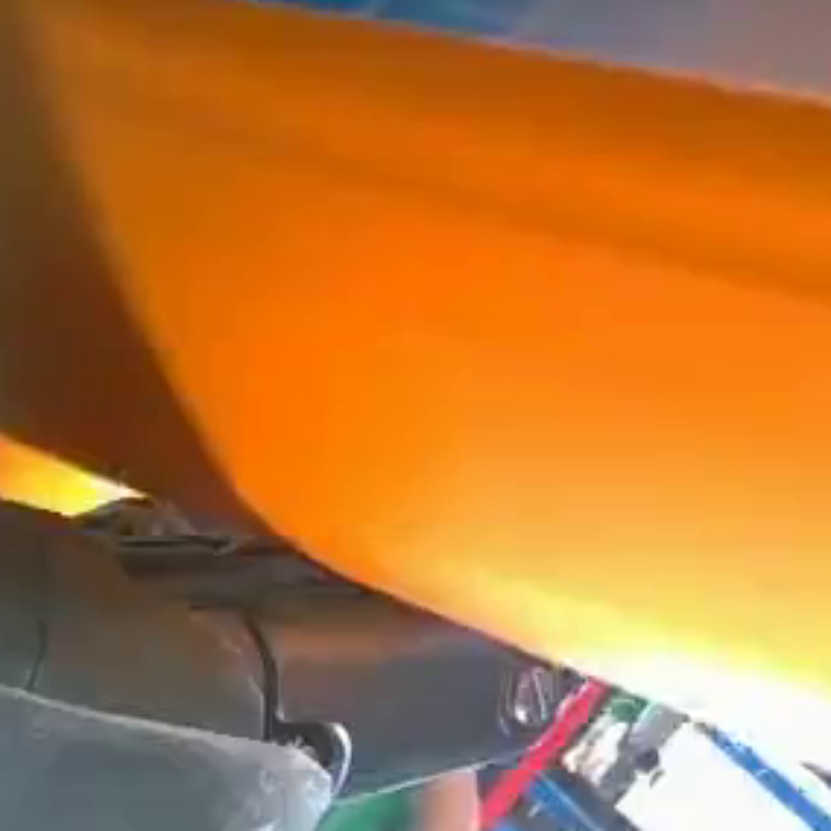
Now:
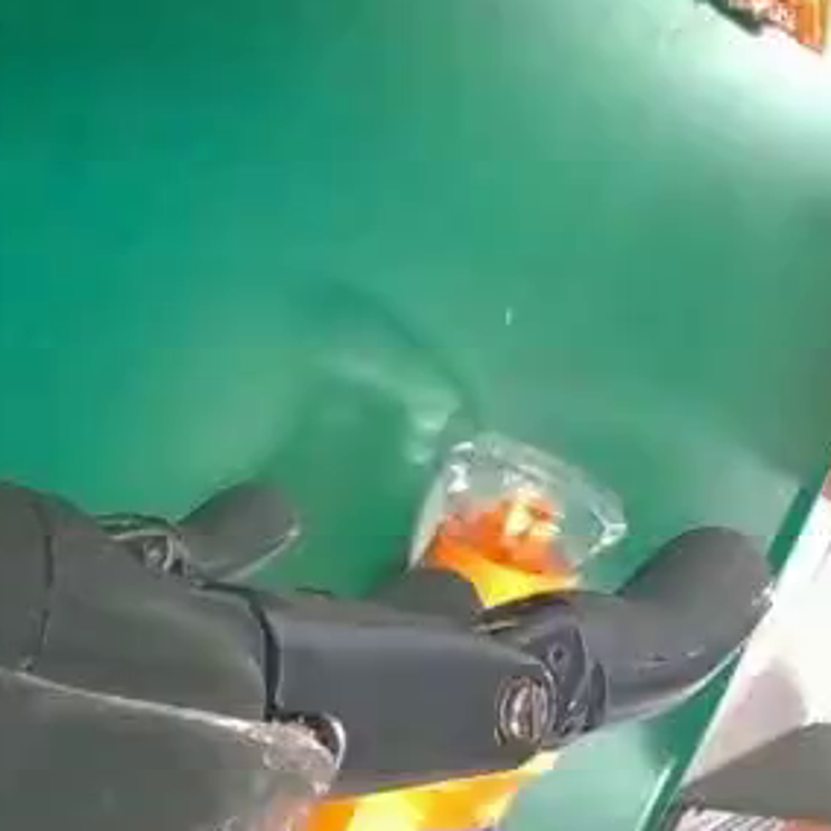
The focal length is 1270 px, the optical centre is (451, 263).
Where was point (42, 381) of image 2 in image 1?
out of view
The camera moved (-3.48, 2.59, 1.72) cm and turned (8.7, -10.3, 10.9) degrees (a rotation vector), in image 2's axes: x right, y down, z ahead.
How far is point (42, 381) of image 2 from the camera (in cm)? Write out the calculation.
Same point in image 1: out of view, so can't triangulate
Estimated depth ≈ 26.8 cm
